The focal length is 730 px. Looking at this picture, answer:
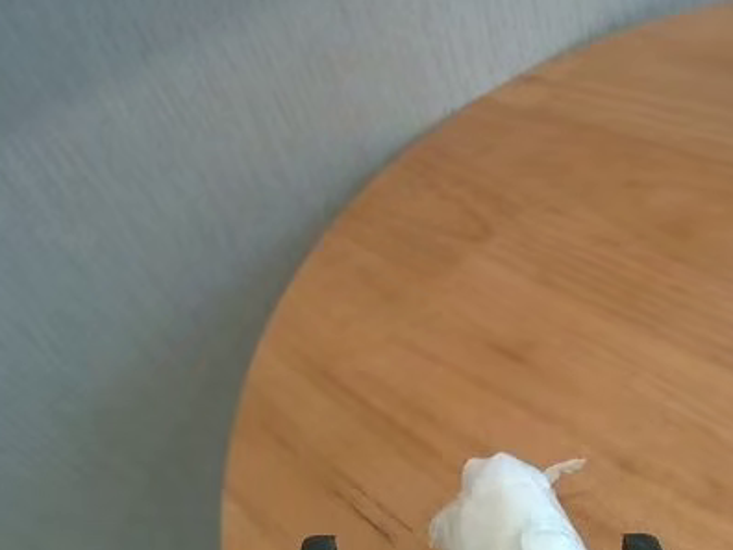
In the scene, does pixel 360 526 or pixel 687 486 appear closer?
pixel 687 486

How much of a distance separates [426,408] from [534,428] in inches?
2.11

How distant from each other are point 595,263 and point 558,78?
0.622 ft

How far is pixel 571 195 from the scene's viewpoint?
41.2 cm

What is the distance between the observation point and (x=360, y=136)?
0.50 meters

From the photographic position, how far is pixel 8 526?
0.53 m

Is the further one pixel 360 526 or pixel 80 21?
pixel 80 21

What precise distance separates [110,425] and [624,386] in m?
0.37

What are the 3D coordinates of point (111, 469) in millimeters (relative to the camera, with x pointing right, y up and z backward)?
(-188, -145, -546)

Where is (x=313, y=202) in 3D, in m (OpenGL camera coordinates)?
(-0.035, 0.048, -0.507)

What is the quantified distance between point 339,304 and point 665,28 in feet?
1.01

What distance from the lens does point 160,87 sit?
1.415ft

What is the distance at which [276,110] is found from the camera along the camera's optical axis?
1.526 ft

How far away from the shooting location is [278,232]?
1.666 feet

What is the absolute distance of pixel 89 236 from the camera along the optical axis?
456 mm

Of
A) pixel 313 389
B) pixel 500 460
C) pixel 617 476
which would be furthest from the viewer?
pixel 313 389

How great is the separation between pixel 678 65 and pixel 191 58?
30.3 centimetres

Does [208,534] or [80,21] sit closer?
[80,21]

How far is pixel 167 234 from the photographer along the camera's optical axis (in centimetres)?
47.6

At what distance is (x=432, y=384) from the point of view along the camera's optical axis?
346 mm

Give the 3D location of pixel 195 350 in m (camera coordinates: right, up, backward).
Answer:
(-0.120, -0.055, -0.526)

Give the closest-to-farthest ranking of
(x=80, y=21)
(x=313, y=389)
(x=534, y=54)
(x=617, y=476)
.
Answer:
(x=617, y=476), (x=313, y=389), (x=80, y=21), (x=534, y=54)

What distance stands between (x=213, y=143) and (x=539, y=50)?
0.24 m
